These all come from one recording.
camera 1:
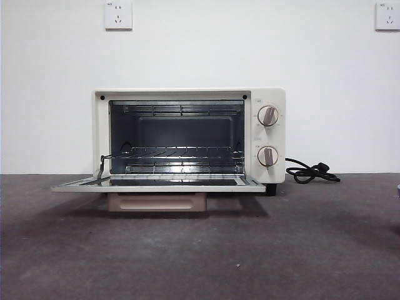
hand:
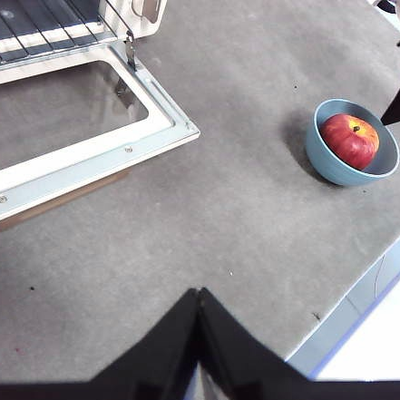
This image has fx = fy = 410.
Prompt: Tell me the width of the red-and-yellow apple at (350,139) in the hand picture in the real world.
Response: 0.07 metres

